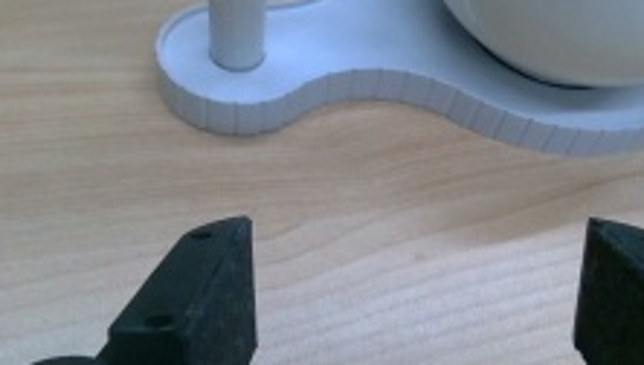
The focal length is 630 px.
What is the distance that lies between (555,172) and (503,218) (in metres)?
0.036

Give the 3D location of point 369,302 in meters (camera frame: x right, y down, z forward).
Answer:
(0.015, 0.038, 0.197)

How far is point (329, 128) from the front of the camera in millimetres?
240

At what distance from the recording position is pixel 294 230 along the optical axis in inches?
8.27

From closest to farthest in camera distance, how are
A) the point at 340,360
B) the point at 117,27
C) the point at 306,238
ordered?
the point at 340,360 → the point at 306,238 → the point at 117,27

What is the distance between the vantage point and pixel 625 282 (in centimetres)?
8.6

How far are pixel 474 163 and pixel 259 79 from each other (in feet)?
0.282

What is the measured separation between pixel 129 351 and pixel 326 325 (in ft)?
0.407

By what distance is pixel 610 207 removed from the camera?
0.235 metres

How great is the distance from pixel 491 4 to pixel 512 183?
0.066m

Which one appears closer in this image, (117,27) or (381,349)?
(381,349)

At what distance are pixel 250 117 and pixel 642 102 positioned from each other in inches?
6.26

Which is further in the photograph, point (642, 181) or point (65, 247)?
point (642, 181)

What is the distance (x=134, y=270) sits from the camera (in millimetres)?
194

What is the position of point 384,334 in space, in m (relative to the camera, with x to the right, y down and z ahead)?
(0.019, 0.047, 0.191)

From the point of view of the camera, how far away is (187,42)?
241 millimetres

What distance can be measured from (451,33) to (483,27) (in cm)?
4.1

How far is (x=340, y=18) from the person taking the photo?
26.0 centimetres

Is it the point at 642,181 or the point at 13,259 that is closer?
the point at 13,259

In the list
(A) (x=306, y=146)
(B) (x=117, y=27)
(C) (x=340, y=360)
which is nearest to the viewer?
(C) (x=340, y=360)

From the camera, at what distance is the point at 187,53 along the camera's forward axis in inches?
9.32

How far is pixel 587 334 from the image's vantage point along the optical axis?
3.82 inches

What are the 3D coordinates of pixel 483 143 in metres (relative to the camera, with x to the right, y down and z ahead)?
(0.064, -0.015, 0.247)
